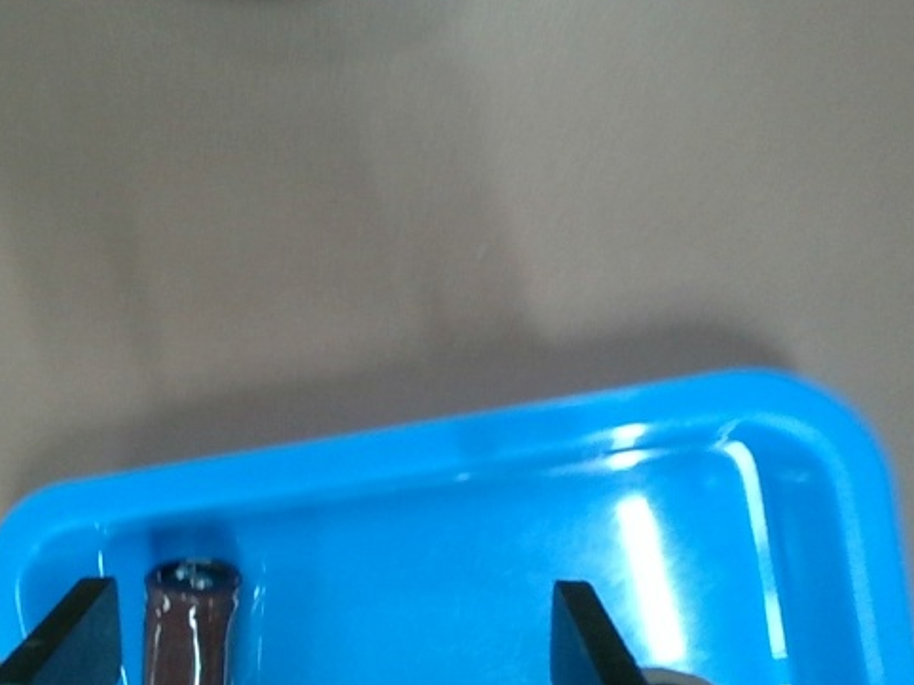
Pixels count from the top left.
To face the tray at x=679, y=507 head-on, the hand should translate 10.1cm right and 0.7cm up.
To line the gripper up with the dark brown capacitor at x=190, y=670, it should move 4.7cm left and 4.1cm down.
